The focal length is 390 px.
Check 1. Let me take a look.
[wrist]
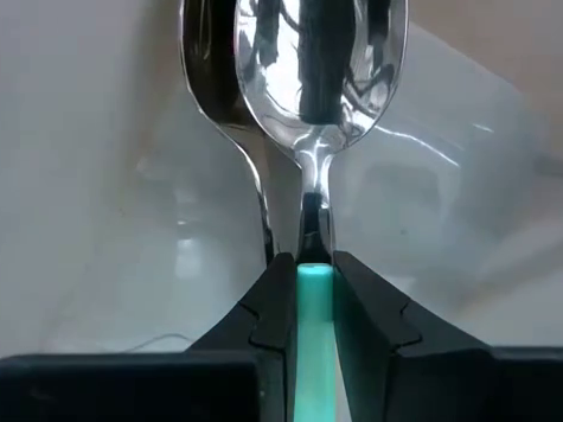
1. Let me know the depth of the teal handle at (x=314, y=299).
That's 96 mm.
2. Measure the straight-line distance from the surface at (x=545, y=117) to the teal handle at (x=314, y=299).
Straight line: 103 mm.
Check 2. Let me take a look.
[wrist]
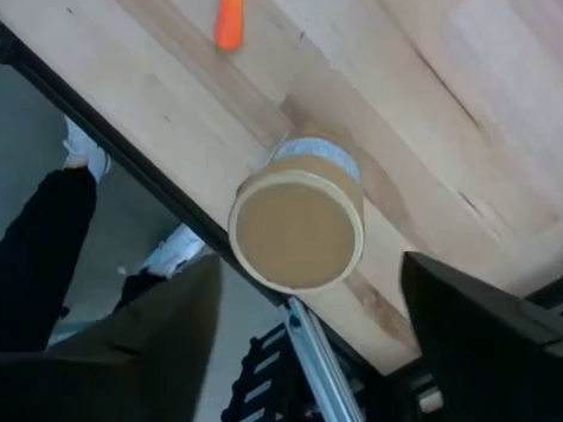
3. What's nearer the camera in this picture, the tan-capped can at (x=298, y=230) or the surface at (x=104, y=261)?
Closer: the tan-capped can at (x=298, y=230)
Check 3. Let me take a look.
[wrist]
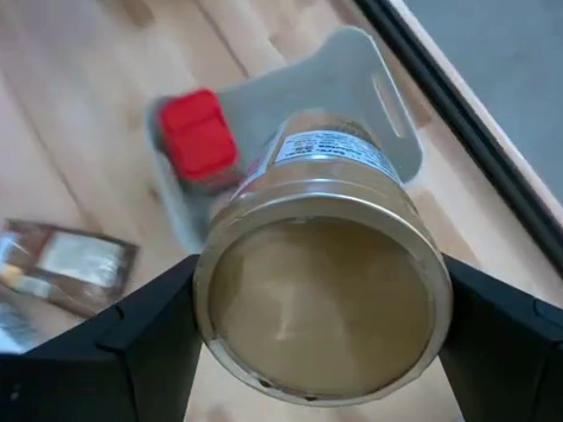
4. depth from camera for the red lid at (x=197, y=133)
Depth: 293 mm.
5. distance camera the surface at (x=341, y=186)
78 mm, roughly.
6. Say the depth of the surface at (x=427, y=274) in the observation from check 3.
Approximately 80 mm.
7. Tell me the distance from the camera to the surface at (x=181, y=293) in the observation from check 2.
Depth: 79 mm.
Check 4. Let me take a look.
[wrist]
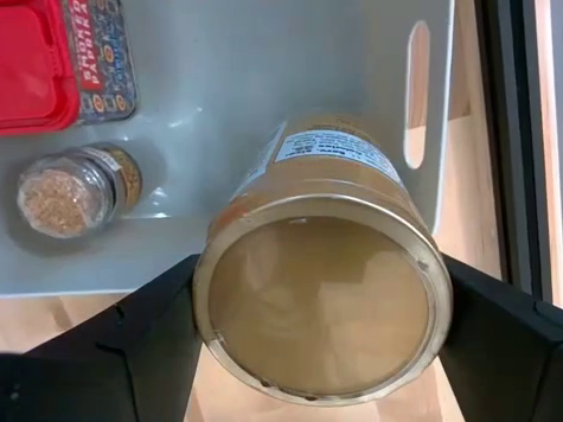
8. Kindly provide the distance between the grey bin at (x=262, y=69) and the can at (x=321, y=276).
roughly 157 mm
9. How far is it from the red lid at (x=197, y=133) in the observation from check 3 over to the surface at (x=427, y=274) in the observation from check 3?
Roughly 244 mm.
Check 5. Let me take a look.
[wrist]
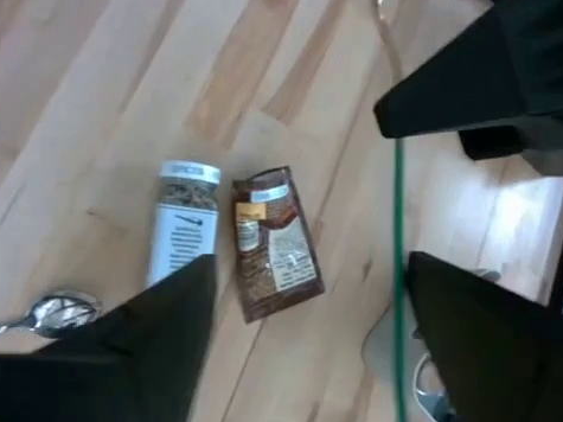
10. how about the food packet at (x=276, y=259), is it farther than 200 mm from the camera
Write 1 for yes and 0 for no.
1
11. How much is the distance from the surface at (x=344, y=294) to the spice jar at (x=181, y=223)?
Close to 178 mm.
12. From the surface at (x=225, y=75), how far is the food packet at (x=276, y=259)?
Around 164 mm, point to point.
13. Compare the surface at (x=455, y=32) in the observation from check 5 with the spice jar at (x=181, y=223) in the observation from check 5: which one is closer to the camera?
That would be the spice jar at (x=181, y=223) in the observation from check 5.
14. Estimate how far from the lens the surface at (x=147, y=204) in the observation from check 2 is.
1204 mm from the camera.
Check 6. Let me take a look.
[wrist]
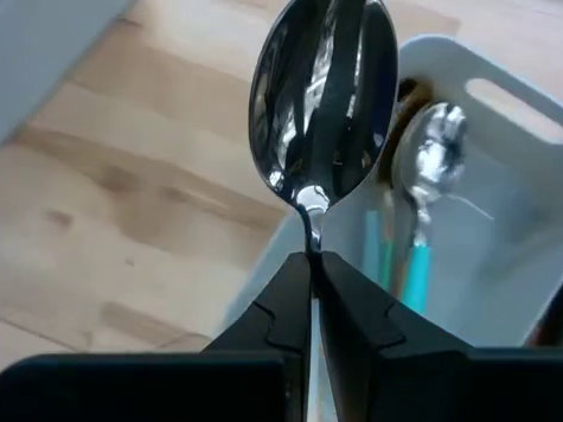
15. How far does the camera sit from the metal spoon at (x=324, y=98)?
Close to 103 mm.
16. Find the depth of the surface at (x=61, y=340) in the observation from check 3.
It's about 62 mm away.
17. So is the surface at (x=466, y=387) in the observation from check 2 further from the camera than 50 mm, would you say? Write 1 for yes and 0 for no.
1
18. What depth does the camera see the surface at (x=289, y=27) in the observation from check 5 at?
The surface at (x=289, y=27) in the observation from check 5 sits about 356 mm away.
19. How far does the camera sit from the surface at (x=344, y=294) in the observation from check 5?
Approximately 370 mm.
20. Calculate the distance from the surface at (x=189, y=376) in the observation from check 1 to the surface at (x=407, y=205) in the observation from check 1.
I'd say 114 mm.
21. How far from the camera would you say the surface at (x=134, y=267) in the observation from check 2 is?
Approximately 1332 mm.
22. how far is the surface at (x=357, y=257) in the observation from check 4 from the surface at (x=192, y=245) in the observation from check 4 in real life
approx 127 mm
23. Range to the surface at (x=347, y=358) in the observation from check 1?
Looks like 84 mm.
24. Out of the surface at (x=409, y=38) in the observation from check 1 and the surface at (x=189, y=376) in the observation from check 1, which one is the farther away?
The surface at (x=409, y=38) in the observation from check 1 is more distant.
